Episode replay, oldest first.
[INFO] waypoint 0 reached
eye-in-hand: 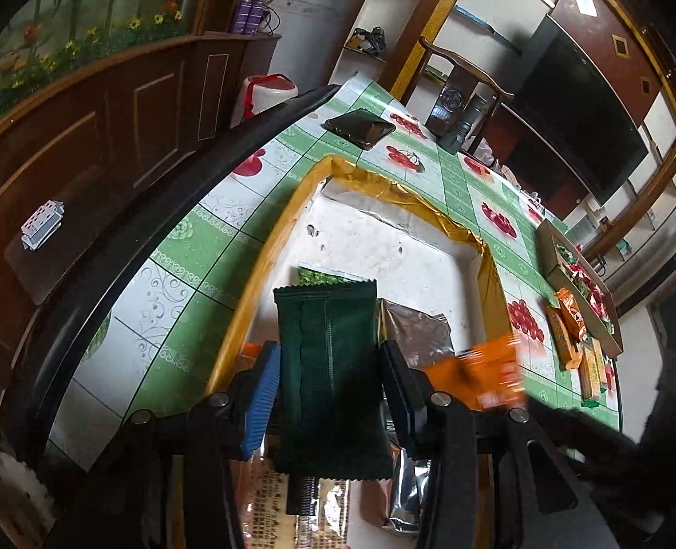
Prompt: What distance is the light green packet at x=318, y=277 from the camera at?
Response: That's 19.3 centimeters.

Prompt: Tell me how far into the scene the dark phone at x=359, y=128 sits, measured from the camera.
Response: Maybe 38.4 centimeters.

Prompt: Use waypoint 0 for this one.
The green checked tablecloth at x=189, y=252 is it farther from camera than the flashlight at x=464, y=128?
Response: No.

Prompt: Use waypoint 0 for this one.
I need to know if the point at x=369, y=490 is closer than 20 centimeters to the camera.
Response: Yes.

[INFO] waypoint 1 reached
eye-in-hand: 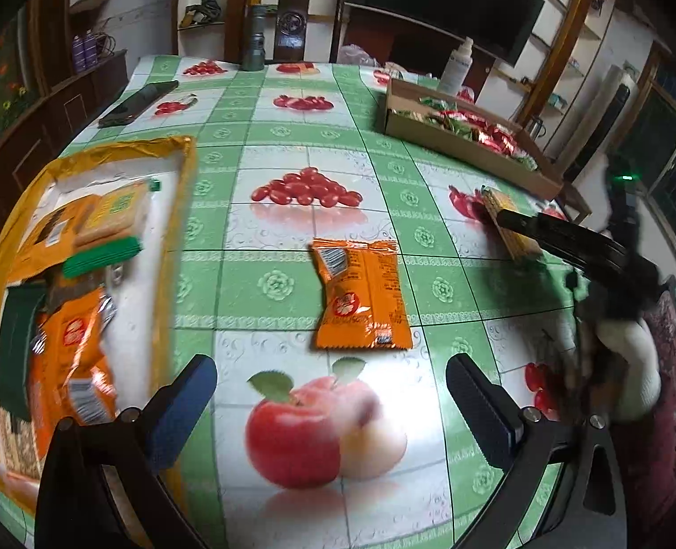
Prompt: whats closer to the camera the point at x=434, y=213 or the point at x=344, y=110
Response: It's the point at x=434, y=213.

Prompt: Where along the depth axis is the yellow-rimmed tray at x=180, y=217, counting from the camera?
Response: 15.8 centimeters, roughly.

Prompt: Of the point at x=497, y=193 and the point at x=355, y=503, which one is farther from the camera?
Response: The point at x=497, y=193 is more distant.

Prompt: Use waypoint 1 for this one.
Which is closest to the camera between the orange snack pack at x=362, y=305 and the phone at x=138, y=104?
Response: It looks like the orange snack pack is nearer.

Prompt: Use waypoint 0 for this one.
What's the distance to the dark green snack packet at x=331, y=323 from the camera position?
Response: Looks like 12.7 centimeters.

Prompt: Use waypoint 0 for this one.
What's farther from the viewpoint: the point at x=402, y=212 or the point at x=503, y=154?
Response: The point at x=503, y=154 is further away.

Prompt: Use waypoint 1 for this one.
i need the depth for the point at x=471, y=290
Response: The camera is 20.8 centimeters from the point at x=471, y=290.

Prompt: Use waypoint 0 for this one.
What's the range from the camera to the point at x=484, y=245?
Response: 24.9 centimeters or so.

